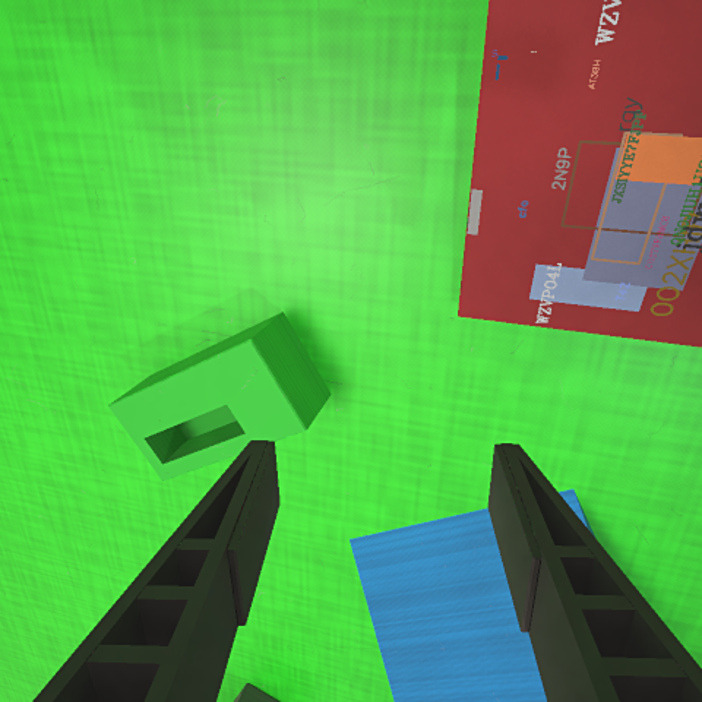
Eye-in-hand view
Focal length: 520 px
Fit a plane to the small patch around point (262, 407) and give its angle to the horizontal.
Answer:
0°.
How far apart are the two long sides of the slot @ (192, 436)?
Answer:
13 mm.
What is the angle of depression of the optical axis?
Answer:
60°.
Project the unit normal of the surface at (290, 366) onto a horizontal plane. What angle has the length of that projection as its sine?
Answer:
90°.
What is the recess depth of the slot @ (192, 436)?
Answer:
17 mm.
